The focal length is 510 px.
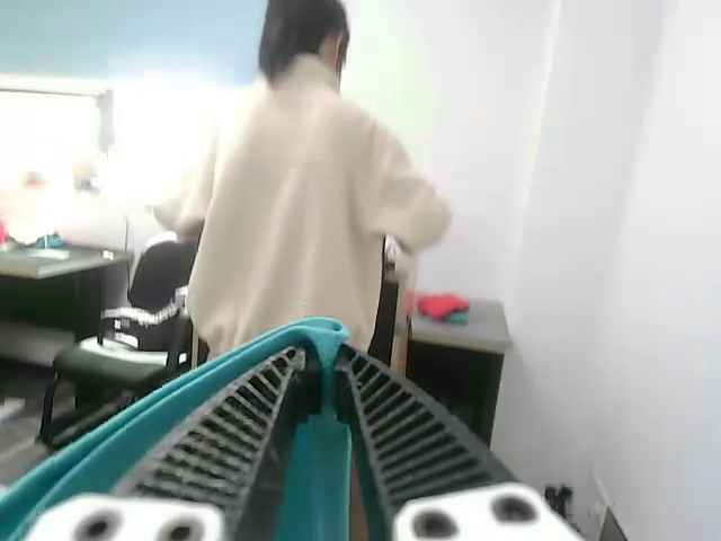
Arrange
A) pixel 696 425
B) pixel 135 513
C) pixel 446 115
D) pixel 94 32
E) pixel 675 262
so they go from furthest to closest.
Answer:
pixel 94 32 > pixel 446 115 > pixel 675 262 > pixel 696 425 > pixel 135 513

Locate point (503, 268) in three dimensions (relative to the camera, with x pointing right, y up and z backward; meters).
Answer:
(0.544, -0.014, -1.883)

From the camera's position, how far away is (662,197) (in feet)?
4.379

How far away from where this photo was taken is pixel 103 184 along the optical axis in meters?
2.462

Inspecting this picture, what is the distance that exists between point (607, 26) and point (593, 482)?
143.1 centimetres

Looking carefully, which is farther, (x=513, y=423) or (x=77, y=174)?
(x=77, y=174)

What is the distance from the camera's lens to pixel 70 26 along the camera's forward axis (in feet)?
7.527

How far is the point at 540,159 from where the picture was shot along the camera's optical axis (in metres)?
1.732

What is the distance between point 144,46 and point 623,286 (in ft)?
6.888

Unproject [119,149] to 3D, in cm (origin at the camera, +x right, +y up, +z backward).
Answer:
(-108.8, 53.5, -238.2)

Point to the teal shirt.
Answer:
(317, 452)

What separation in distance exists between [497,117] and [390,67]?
0.428m

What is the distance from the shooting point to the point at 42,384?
2.400m

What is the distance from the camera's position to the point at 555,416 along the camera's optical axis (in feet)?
6.023

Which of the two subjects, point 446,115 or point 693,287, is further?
point 446,115

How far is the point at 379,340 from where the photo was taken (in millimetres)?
1337

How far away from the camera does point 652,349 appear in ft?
4.309

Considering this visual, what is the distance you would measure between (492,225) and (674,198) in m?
0.656
